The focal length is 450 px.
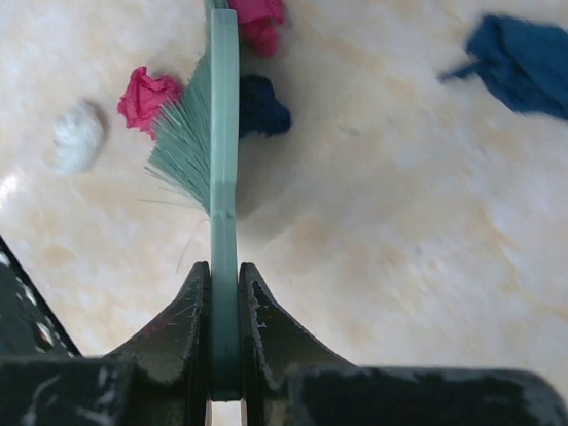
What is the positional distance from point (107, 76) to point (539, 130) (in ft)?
0.781

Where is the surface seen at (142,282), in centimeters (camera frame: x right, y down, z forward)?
(-9.1, 4.5, 27.8)

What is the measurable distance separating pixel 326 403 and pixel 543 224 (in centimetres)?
23.4

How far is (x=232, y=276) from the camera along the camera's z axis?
5.08 inches

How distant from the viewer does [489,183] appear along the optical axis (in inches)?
9.33

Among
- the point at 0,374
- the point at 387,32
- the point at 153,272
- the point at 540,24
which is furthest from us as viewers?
the point at 153,272

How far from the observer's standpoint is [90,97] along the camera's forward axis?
10.42 inches

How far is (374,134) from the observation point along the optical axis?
242 mm

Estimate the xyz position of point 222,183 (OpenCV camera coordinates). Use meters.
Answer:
(-0.022, -0.011, 0.159)

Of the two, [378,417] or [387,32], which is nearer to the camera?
[378,417]

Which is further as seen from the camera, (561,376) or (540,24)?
(561,376)

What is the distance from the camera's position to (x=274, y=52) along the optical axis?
0.243 metres

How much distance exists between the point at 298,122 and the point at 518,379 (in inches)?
8.49

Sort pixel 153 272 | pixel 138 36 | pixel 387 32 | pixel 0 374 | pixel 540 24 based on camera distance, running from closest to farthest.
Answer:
pixel 0 374 → pixel 540 24 → pixel 387 32 → pixel 138 36 → pixel 153 272

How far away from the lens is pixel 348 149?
245 millimetres

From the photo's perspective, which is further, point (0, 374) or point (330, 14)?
point (330, 14)

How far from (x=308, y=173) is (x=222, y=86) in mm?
101

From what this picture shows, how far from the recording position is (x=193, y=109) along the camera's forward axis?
238 mm

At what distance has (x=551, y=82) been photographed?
205 millimetres

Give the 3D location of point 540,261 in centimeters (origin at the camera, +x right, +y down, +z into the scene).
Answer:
(13.0, 2.5, 23.9)

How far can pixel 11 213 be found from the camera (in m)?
0.286

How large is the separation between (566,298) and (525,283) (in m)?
0.021

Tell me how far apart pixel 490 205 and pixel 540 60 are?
7.2 cm
